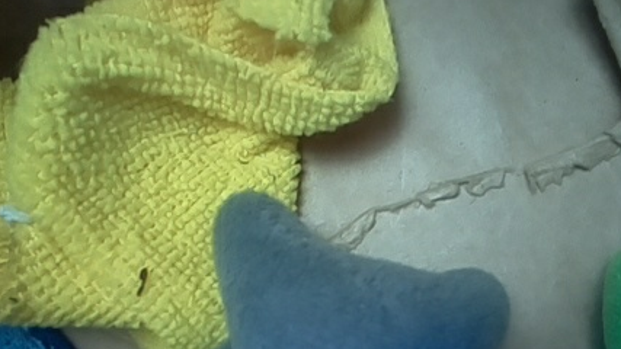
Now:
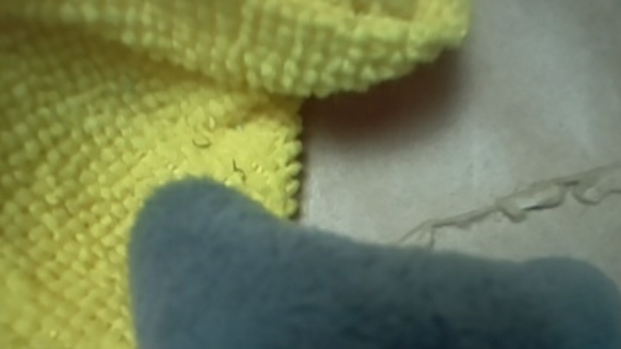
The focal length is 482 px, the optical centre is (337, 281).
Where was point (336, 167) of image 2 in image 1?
[315, 174]
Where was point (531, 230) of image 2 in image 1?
[438, 213]
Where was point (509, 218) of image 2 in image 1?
[424, 206]
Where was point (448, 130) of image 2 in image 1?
[389, 148]
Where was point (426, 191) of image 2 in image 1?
[375, 187]
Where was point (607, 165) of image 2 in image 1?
[491, 169]
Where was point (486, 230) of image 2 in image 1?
[409, 213]
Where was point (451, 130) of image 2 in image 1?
[391, 148]
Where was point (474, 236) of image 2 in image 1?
[401, 217]
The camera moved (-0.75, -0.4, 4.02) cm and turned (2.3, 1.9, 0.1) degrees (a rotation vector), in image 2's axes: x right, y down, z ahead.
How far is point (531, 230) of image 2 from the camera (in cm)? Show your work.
Match in image 1: (438, 213)
Lens distortion: small
With the camera's turn undone = (438, 213) rotated by (-2.3, -1.9, -0.1) degrees = (421, 233)
Shift in x = 421 - 531 = -110 px
Pixels from centre = 421 - 337 = 84 px
Depth = (focal length * move right - pixels from centre * move ahead) / shift = (482 * (-0.75) - 84 * 4.02) / (-110) = (-361.5 - 337.68) / (-110) = -699.18 / (-110) = 6.4 cm
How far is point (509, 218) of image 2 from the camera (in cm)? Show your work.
Match in image 1: (424, 206)
Lens distortion: small
With the camera's turn undone = (424, 206) rotated by (-2.3, -1.9, -0.1) degrees = (407, 226)
Shift in x = 407 - 509 = -102 px
Pixels from centre = 407 - 337 = 70 px
Depth = (focal length * move right - pixels from centre * move ahead) / shift = (482 * (-0.75) - 70 * 4.02) / (-102) = (-361.5 - 281.4) / (-102) = -642.9 / (-102) = 6.3 cm
